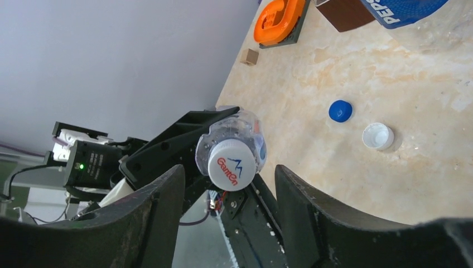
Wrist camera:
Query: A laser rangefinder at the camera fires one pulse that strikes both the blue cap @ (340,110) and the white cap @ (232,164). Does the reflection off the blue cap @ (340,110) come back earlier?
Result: No
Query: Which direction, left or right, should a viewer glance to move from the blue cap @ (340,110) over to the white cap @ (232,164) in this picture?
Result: Left
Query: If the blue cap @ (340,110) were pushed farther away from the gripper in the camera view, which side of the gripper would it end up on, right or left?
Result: Right
